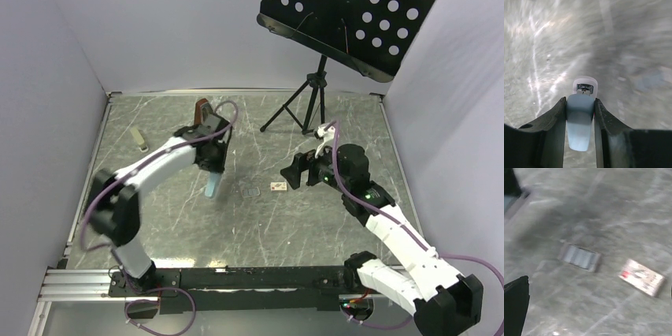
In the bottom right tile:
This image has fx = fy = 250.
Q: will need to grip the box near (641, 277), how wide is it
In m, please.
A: I'd put it at 0.031 m.
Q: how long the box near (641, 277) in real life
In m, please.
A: Around 0.057 m, longest side.
